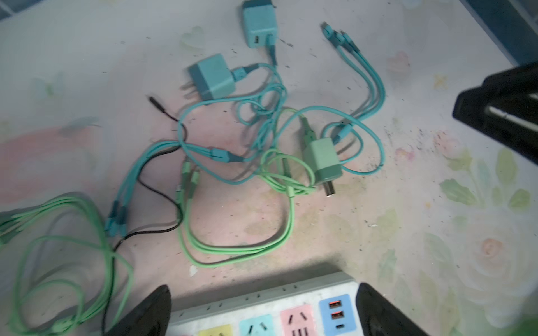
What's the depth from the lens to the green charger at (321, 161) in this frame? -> Roughly 20.7 cm
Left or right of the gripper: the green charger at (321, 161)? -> Right
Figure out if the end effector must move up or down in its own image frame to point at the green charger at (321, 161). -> Up
